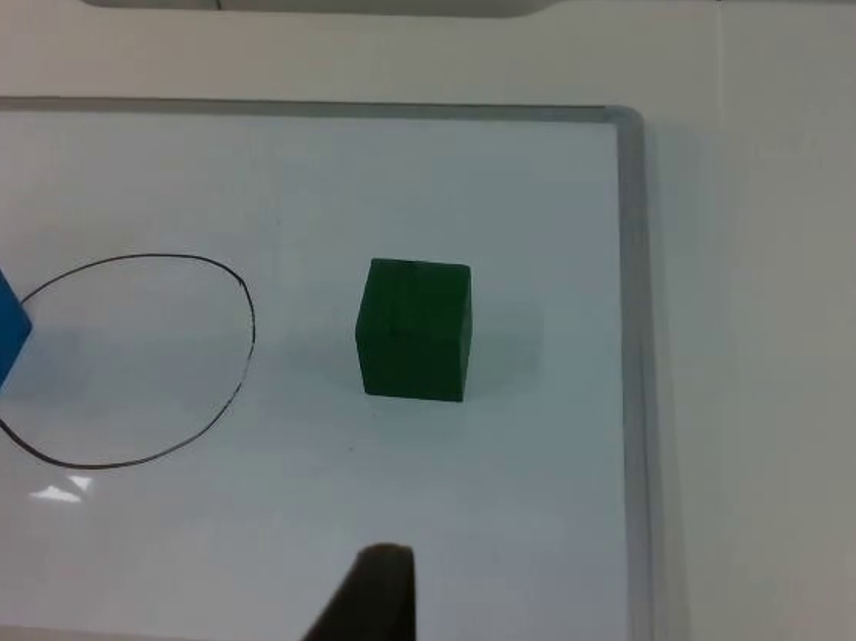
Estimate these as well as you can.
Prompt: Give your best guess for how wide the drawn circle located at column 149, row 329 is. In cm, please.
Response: 12.4 centimetres

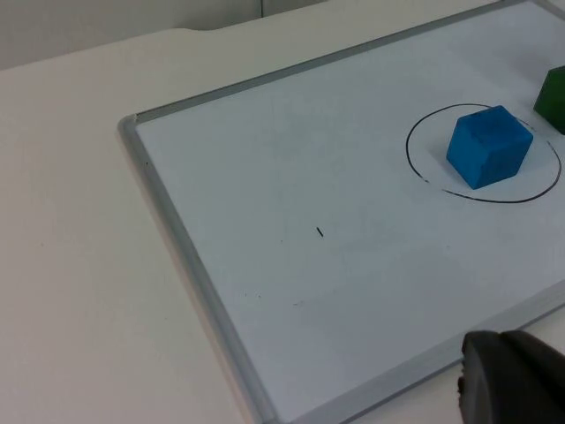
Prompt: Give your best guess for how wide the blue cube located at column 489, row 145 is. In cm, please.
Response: 7.8 centimetres

